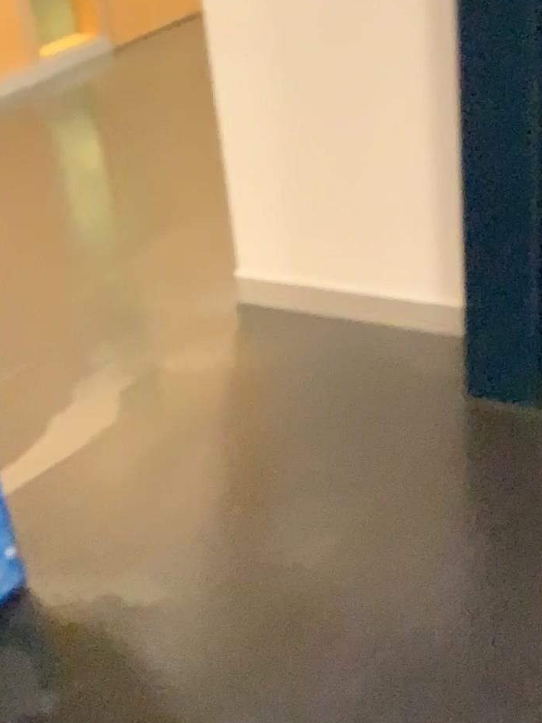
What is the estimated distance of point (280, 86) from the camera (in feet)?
10.2

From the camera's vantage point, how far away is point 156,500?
8.39ft

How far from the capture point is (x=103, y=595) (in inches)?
90.2

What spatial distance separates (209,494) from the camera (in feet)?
8.39

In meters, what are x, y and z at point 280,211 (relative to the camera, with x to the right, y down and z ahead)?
(0.02, -0.39, 3.29)

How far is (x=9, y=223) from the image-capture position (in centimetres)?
430

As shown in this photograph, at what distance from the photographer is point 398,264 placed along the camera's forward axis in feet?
10.4

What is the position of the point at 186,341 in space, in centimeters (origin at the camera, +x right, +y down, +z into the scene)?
(-22, -5, 326)

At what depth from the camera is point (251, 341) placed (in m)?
3.21

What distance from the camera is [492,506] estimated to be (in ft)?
7.88

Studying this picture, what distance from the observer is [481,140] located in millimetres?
2554

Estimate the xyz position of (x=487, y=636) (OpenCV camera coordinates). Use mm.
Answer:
(360, 457, 2068)
